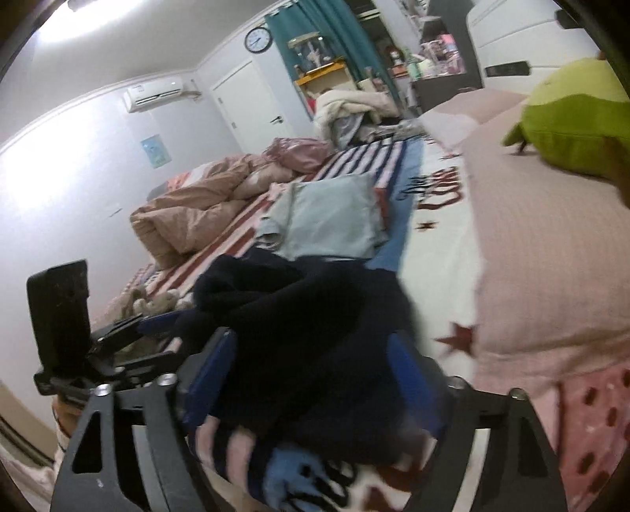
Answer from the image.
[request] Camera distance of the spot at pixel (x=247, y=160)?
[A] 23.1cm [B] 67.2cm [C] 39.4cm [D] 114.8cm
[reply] [D] 114.8cm
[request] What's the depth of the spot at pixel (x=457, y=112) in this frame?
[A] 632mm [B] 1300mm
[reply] [A] 632mm
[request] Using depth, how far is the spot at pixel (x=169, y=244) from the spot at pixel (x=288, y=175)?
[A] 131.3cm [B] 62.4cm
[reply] [B] 62.4cm
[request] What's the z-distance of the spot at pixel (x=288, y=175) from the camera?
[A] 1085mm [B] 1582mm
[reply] [A] 1085mm
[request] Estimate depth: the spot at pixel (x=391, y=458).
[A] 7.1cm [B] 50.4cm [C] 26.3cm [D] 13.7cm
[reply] [D] 13.7cm
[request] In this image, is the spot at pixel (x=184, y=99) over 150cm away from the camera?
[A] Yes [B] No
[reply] [A] Yes
